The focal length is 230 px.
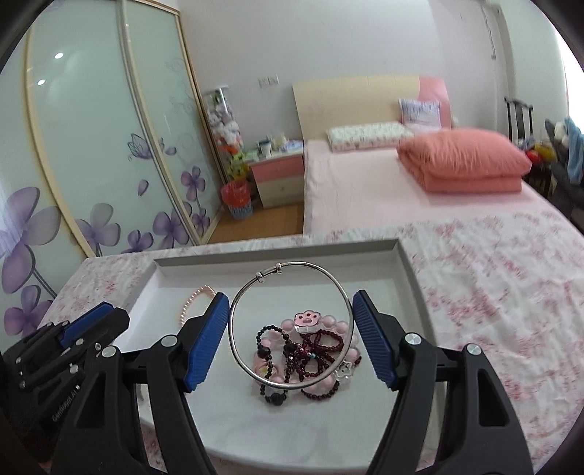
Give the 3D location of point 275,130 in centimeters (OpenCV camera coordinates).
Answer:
(-15.1, -99.6, 193.3)

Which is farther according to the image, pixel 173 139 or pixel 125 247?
pixel 173 139

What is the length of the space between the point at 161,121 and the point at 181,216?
73.1 centimetres

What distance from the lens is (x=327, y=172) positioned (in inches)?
50.46

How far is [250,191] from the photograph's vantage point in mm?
2035

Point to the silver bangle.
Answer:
(289, 325)

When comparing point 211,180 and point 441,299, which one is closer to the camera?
point 441,299

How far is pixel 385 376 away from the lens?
0.216 ft

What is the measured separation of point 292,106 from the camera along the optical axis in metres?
1.79

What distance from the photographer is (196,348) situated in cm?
7.3

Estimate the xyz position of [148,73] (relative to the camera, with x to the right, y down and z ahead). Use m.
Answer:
(-1.016, -1.163, 1.032)

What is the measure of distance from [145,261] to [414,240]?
1.440 ft

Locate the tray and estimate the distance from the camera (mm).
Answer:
[404, 265], 200 mm

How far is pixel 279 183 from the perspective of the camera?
1870 mm

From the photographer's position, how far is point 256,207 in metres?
2.08

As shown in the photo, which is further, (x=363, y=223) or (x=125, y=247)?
(x=125, y=247)

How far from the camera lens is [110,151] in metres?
0.86

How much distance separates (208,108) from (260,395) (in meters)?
2.12

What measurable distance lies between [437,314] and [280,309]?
0.16 m
